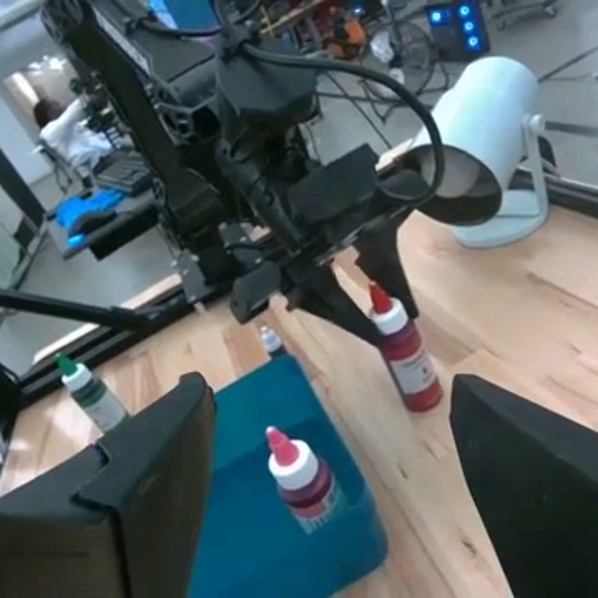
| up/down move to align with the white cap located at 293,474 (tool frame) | down: 0.149 meters |
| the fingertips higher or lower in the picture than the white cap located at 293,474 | higher |
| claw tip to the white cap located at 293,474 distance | 0.223 meters |
